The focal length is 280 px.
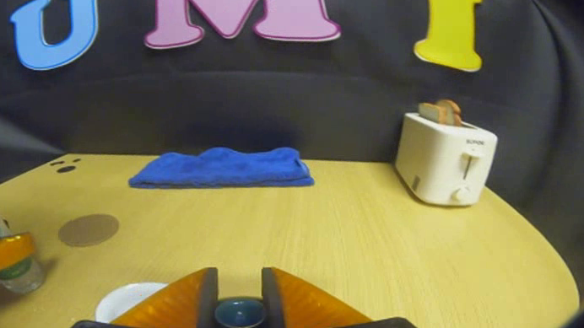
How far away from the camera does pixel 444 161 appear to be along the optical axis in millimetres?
383

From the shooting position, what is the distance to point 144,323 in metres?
0.07

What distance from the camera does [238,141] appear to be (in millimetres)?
585

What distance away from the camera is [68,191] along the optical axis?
409mm

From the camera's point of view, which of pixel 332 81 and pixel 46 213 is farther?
pixel 332 81

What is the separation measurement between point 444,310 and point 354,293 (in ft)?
0.35

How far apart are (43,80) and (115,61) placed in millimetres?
240

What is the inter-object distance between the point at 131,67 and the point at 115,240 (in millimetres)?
413

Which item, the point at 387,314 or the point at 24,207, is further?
the point at 24,207

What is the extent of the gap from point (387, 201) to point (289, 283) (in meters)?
0.37

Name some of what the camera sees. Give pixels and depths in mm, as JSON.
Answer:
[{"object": "blue towel", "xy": [221, 168], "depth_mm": 518}, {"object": "white toaster", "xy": [446, 158], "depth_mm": 380}, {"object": "round brown coaster", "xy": [89, 229], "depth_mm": 305}, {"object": "teacup lid", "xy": [239, 314], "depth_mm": 97}]

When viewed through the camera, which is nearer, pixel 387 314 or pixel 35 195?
pixel 387 314

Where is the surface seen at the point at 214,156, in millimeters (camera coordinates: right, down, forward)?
(-164, -19, 557)

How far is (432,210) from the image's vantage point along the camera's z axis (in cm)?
41.9

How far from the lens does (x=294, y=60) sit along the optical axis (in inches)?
19.40

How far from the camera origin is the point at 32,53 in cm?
38.4

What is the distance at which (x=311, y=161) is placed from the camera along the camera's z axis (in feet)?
2.04

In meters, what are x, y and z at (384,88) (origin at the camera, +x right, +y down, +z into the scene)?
(0.199, -0.176, 0.527)
